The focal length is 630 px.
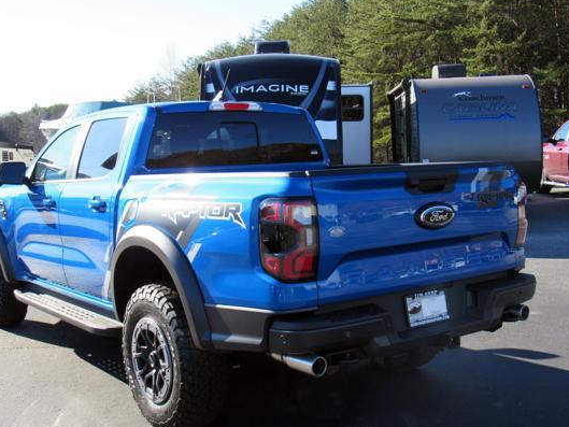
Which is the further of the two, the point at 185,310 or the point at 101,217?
the point at 101,217

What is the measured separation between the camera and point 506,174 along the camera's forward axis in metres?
3.85

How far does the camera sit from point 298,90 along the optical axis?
10.8m

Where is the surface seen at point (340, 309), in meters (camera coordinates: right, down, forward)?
(0.28, 0.47, 3.12)

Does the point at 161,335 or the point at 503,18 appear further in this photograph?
the point at 503,18

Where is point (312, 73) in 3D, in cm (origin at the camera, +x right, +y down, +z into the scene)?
(48, -239, 1088)

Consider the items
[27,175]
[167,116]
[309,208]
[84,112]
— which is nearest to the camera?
[309,208]

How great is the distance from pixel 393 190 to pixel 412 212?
0.55 ft

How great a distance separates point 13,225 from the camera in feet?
18.0

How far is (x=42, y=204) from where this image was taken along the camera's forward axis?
496 centimetres

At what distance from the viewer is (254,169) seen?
14.7 ft

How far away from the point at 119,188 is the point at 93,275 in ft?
2.49

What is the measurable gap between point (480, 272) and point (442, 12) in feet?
87.2

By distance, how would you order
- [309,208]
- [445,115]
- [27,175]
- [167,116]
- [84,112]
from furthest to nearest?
[84,112] → [445,115] → [27,175] → [167,116] → [309,208]

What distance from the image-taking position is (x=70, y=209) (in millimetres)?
4545

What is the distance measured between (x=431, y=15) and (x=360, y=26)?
4811mm

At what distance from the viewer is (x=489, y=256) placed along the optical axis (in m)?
3.69

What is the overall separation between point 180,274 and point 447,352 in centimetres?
264

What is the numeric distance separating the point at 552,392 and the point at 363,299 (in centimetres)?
185

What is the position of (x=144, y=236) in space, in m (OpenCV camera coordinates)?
(-0.80, 0.13, 3.59)

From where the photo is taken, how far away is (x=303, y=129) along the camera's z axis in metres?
5.14

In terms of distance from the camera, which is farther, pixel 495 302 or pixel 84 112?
pixel 84 112

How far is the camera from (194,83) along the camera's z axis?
5465 cm
